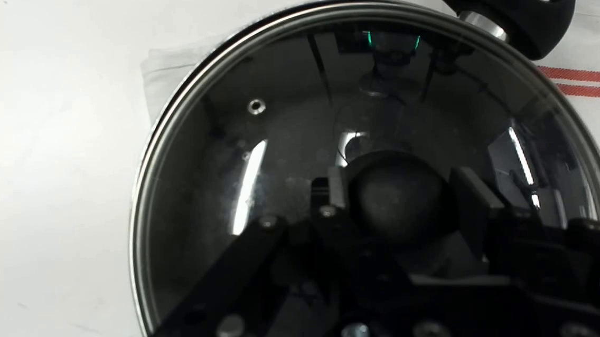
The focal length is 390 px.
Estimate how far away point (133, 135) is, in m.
0.313
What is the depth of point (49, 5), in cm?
32.0
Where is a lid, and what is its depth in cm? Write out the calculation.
Position in the image: (354, 77)
Edge pixels: (136, 184), (567, 102)
Span in the image = sqrt((567 - 136)^2 + (184 - 102)^2) = 439 px
True span: about 23.4 cm
Depth = focal length * true span / span in the image = 390 * 23.4 / 439 = 20.8 cm
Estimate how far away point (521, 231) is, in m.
0.116
